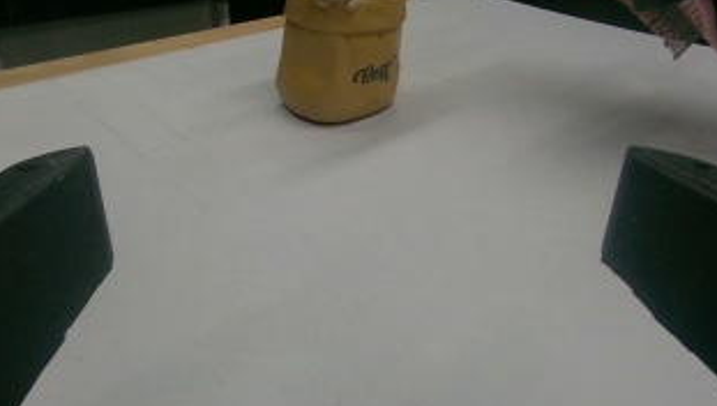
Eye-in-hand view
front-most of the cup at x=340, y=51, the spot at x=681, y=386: The spot at x=681, y=386.
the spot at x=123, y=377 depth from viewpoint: 16.5 cm.
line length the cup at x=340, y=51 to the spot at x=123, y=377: 21.3 cm.
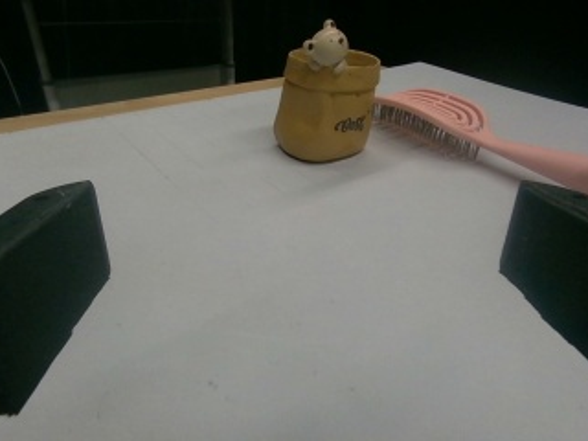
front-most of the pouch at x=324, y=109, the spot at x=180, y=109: The pouch at x=324, y=109.
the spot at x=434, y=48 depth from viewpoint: 127.8 cm.
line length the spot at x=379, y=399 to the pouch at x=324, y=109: 21.6 cm.
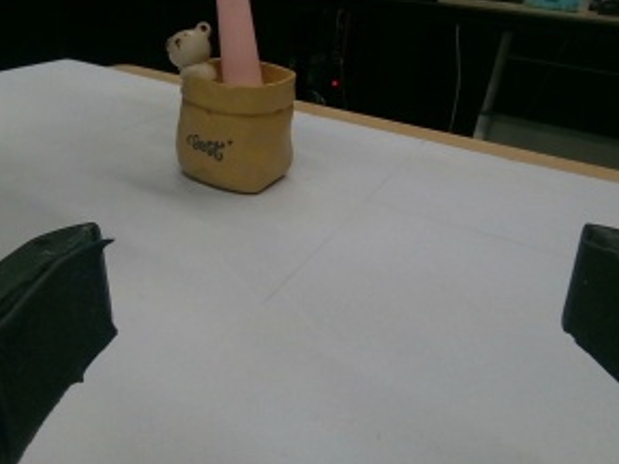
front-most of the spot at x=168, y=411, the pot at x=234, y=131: The spot at x=168, y=411.
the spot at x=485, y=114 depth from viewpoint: 159.9 cm.
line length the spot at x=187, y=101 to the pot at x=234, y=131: 4.2 cm.
